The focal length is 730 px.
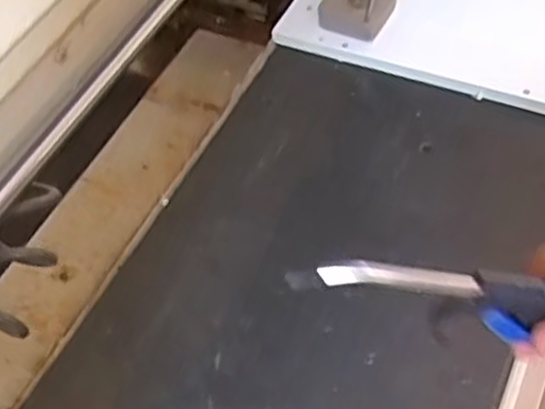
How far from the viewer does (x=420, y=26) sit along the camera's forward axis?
101.9 centimetres

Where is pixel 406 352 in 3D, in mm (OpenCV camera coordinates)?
(121, 133, 646)

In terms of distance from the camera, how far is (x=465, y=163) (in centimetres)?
78.3

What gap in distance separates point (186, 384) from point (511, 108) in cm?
46.5

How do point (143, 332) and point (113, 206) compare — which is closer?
point (143, 332)

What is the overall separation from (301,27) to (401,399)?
479mm

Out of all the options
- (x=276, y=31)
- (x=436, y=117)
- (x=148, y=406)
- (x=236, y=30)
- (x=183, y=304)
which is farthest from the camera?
(x=236, y=30)

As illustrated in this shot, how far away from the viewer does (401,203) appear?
0.760 m

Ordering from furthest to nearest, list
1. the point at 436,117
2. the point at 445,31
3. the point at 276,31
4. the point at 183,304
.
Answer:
the point at 445,31 → the point at 276,31 → the point at 436,117 → the point at 183,304

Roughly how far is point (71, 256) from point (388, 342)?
1.865 ft

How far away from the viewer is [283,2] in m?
1.274

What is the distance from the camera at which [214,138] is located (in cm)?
84.6

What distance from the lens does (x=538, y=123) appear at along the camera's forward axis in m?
0.805

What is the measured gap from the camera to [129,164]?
117.3 centimetres

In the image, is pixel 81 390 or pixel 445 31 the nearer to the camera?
pixel 81 390

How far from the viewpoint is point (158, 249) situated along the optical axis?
753mm

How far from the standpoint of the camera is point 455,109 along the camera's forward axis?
826 mm

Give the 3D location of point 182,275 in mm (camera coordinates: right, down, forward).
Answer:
(-86, 70, 727)

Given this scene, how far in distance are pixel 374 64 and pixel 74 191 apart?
0.516 m

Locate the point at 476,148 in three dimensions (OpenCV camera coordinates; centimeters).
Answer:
(22.5, -6.3, 79.6)

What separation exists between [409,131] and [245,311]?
28.4cm

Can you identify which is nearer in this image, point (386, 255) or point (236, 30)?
point (386, 255)

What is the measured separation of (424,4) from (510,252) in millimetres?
419
